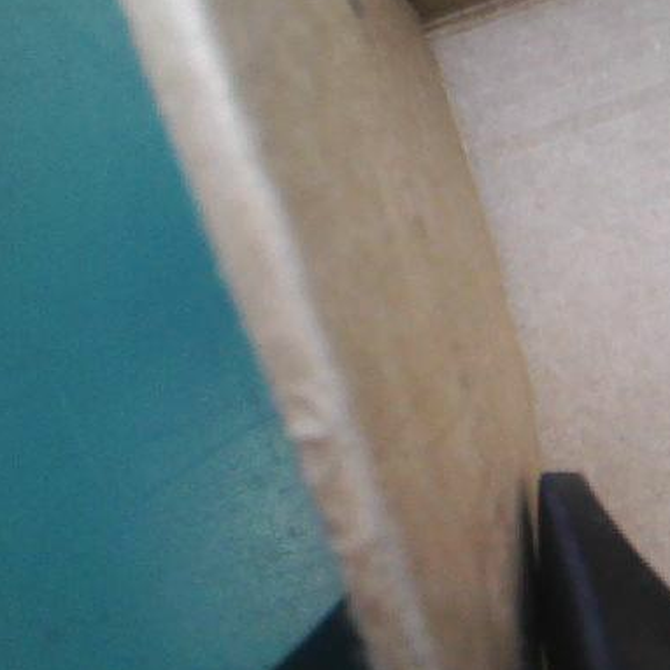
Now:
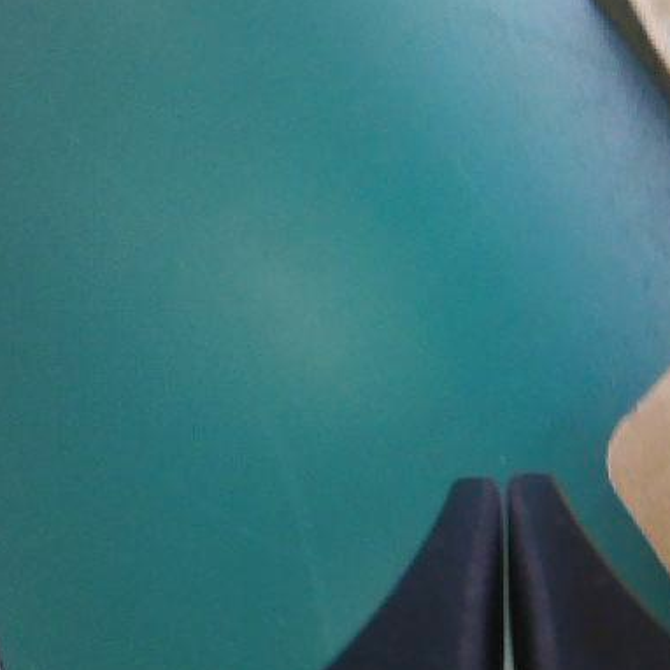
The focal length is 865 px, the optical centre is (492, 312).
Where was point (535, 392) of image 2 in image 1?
out of view
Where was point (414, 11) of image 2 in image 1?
[19, 103]
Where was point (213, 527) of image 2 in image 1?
out of view
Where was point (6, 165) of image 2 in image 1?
out of view
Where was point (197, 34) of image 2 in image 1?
out of view
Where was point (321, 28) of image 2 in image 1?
out of view
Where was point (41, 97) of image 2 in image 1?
out of view
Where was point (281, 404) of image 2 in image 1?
out of view
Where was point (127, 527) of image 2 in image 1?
out of view
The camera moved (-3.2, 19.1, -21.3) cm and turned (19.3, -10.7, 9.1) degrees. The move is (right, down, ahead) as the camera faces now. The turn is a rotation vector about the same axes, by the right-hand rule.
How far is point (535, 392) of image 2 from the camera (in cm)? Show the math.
In image 1: out of view, so can't triangulate
Estimated depth: about 37.9 cm
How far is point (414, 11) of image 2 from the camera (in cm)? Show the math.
In image 1: (19, 103)
Lens distortion: too large to triangulate
Estimated depth: about 43.9 cm
